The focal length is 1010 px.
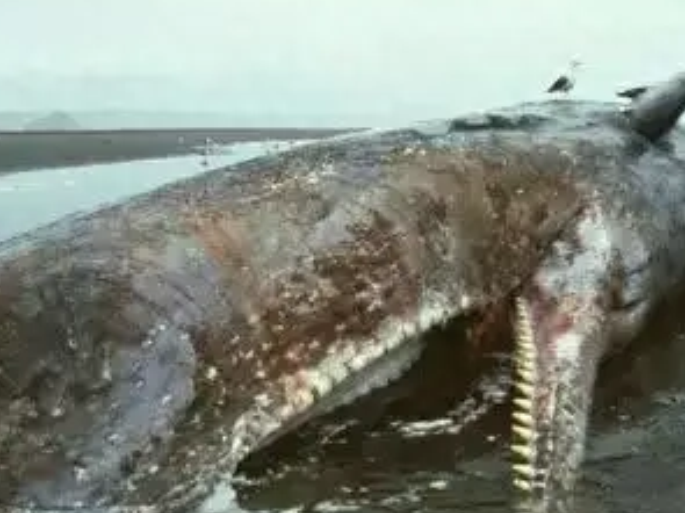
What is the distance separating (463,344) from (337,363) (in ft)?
2.95

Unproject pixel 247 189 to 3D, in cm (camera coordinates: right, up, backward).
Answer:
(-41, 29, -440)

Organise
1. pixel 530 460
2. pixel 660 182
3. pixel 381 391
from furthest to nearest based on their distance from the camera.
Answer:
pixel 660 182 > pixel 381 391 > pixel 530 460

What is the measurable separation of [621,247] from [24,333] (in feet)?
10.5

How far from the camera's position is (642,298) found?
5.32m

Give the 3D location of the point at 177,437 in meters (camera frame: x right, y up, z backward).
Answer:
(-0.57, -0.63, -3.48)

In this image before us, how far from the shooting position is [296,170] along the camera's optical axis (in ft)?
15.3

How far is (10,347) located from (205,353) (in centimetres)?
67

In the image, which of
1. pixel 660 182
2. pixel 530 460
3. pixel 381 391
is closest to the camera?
pixel 530 460

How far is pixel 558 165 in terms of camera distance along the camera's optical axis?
17.8ft

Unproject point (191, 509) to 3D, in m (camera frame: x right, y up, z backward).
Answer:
(-0.52, -0.88, -3.46)

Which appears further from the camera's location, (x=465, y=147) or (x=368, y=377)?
(x=465, y=147)

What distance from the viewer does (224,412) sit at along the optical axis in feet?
12.0

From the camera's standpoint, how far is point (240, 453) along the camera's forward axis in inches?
144

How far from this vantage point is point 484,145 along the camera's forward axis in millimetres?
5331

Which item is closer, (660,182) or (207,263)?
(207,263)

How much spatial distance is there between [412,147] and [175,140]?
50775 mm

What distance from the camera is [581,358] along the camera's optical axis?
4373 mm

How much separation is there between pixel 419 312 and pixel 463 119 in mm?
1653

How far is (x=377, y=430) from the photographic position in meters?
4.40

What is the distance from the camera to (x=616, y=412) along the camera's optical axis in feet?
15.6

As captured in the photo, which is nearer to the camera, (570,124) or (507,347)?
(507,347)

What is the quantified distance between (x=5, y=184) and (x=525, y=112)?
60.5 feet
